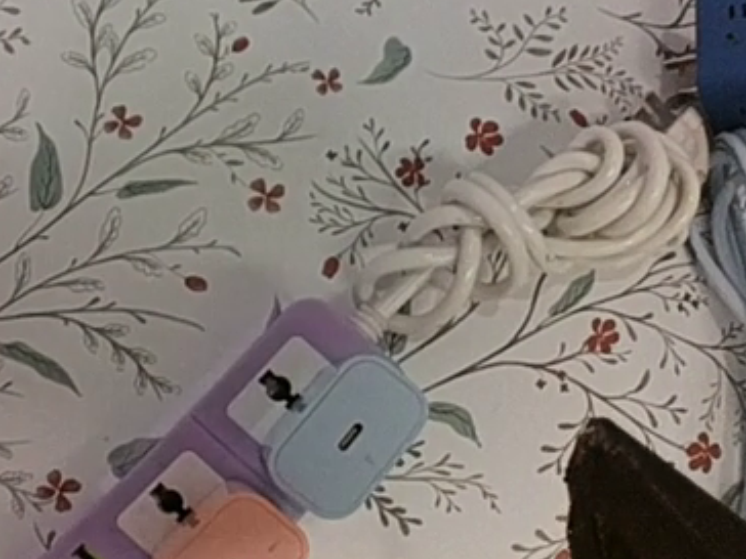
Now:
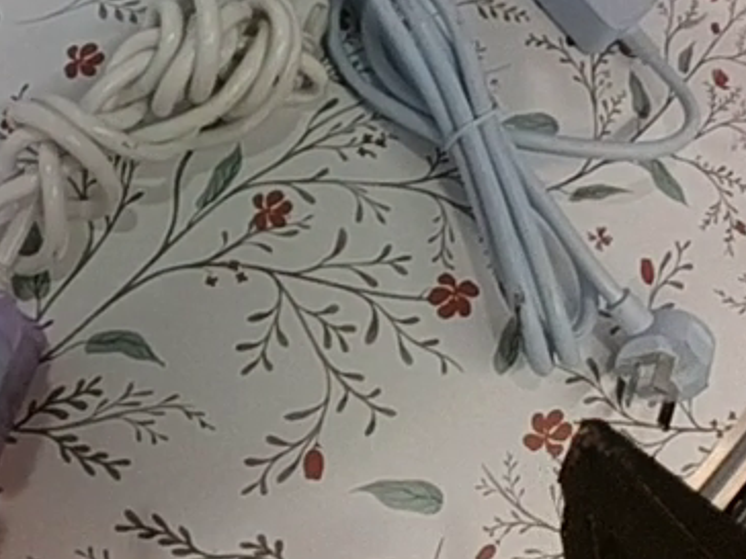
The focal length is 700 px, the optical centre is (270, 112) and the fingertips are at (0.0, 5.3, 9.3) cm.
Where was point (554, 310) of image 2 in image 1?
out of view
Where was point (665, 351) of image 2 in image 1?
out of view
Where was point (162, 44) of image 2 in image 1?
[600, 174]
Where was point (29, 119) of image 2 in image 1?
[473, 202]
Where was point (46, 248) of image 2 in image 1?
[427, 315]
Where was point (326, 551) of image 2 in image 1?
out of view
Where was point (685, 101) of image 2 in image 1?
out of view
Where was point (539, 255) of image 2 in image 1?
out of view
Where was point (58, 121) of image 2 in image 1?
[500, 212]
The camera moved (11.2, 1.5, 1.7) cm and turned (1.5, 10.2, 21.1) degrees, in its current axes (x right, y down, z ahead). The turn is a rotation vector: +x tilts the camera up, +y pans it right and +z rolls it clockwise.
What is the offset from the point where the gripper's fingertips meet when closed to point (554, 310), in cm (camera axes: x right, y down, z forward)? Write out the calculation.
In image 1: out of view, so can't triangulate
Depth ~ 20.6 cm
Right of the camera ~ 9.1 cm
Down from the camera ~ 6.4 cm
Offset = (right, down, depth) - fingertips = (9.1, 6.4, 20.6) - (0.0, 5.3, 9.3) = (9.1, 1.1, 11.3) cm
If I closed now, would that point be between the fingertips? no
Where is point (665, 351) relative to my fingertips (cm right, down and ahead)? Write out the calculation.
In image 1: out of view, so can't triangulate
Depth ~ 20.7 cm
Right of the camera ~ 13.7 cm
Down from the camera ~ 8.3 cm
Offset = (right, down, depth) - fingertips = (13.7, 8.3, 20.7) - (0.0, 5.3, 9.3) = (13.7, 3.0, 11.4) cm
If I closed now, would that point be between the fingertips? no
